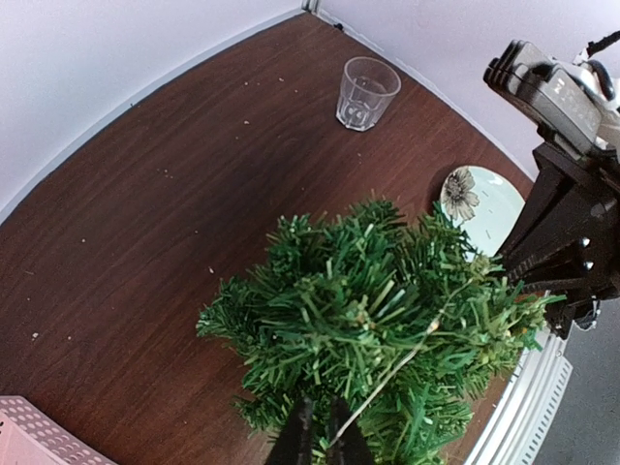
1. Please tell me whether the point at (546, 385) or the point at (205, 394) is farther from the camera.
[A] the point at (205, 394) [B] the point at (546, 385)
B
2. Distance of the point at (139, 249) from the lens?
[A] 52.4 cm [B] 76.9 cm [C] 35.6 cm
C
3. Which of the two, the point at (417, 132) or the point at (370, 39), is further from the camera?
[A] the point at (417, 132) [B] the point at (370, 39)
B
